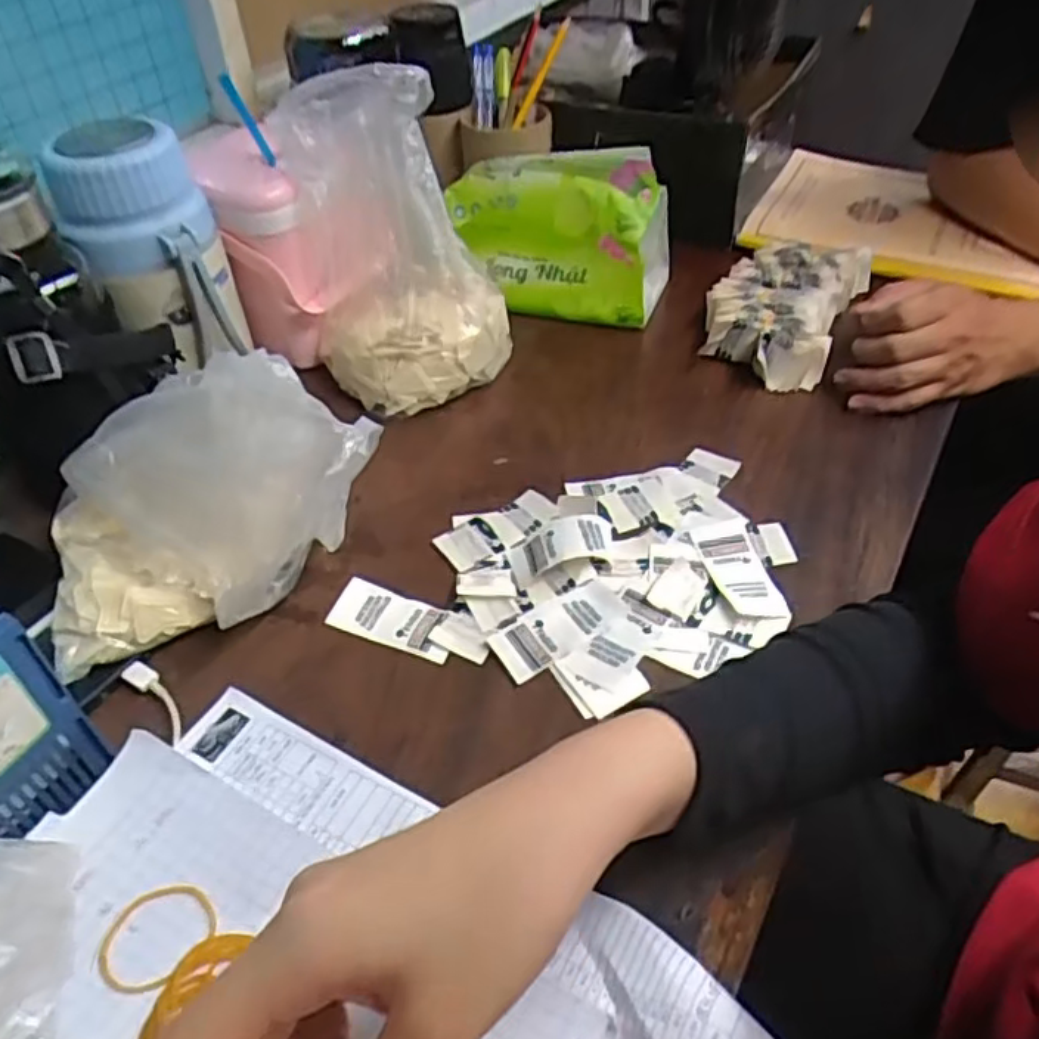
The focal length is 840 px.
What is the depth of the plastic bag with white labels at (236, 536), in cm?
47.9
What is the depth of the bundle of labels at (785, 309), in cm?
69.3
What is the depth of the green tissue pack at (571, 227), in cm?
72.2
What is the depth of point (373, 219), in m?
0.566
